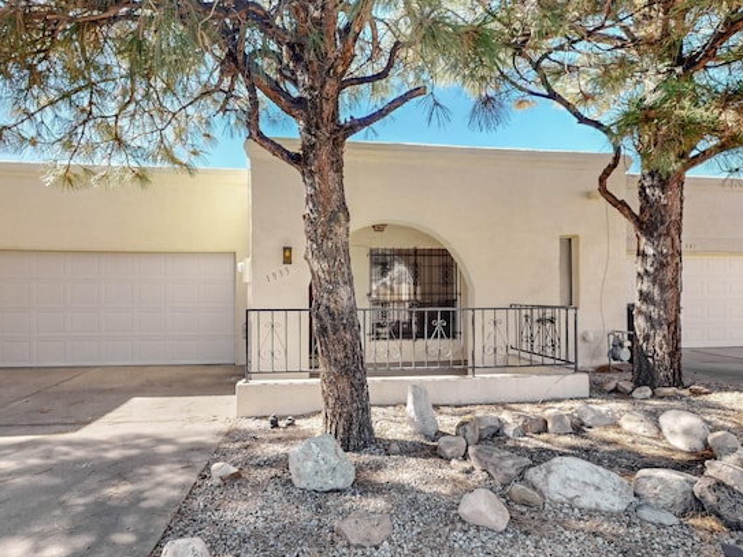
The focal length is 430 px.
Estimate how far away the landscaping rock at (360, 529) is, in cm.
251.2
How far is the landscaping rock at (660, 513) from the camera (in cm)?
271.9
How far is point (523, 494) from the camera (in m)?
2.900
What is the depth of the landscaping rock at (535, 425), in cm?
421.9
